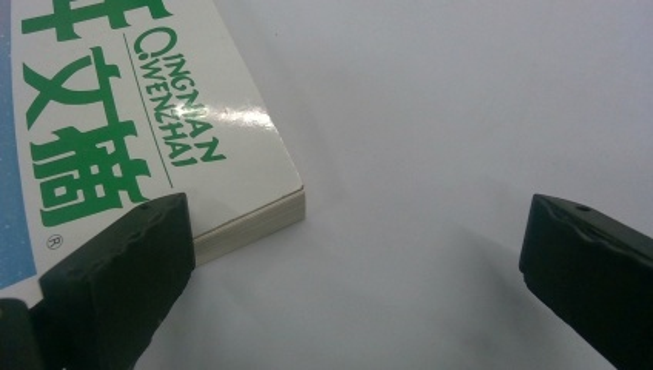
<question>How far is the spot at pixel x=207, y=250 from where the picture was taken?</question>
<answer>~9.8 centimetres</answer>
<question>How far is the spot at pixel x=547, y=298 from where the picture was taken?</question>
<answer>~7.9 centimetres</answer>
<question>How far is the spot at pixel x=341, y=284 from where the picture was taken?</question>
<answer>~10.5 centimetres</answer>
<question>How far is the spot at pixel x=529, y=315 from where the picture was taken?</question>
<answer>~10.0 centimetres</answer>
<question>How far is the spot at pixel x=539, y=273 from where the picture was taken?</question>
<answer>~8.0 centimetres</answer>
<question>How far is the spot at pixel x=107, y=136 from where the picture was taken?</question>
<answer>~9.8 centimetres</answer>
